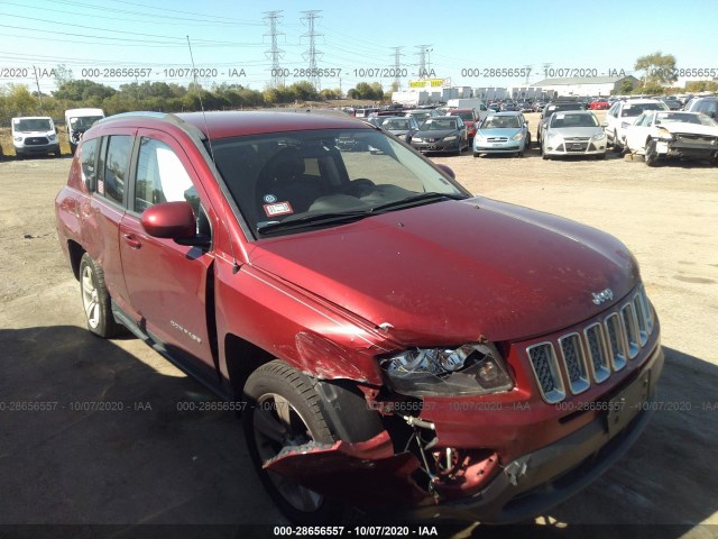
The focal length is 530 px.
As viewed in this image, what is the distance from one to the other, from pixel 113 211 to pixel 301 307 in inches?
90.5

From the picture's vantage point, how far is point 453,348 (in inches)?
80.0

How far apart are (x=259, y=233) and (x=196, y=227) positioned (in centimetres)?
40

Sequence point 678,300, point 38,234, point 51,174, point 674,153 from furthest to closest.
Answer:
point 51,174, point 674,153, point 38,234, point 678,300

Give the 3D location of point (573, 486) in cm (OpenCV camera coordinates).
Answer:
(86, 87, 215)

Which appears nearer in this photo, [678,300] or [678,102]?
[678,300]

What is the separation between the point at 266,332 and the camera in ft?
7.79

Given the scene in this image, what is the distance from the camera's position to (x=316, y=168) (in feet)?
10.8

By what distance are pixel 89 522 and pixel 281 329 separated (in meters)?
1.51

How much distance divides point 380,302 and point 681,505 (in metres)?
1.92

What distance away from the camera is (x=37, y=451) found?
130 inches

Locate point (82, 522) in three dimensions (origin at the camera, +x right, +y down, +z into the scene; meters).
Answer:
(-1.40, 1.28, 2.70)

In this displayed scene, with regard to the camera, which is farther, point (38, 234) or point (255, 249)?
point (38, 234)

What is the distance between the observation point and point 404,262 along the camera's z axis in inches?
93.4

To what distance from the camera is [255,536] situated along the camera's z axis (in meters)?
2.56

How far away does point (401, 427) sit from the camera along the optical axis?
206 centimetres

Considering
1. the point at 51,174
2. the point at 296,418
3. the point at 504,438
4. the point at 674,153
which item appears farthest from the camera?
the point at 51,174

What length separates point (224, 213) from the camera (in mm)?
2762

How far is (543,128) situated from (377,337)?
1967cm

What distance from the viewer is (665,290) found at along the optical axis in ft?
17.9

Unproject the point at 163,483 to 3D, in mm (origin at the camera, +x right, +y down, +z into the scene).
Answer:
(-1084, 1183, 2959)

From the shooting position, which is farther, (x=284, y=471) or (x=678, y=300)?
(x=678, y=300)

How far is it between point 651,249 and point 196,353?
6.13 m
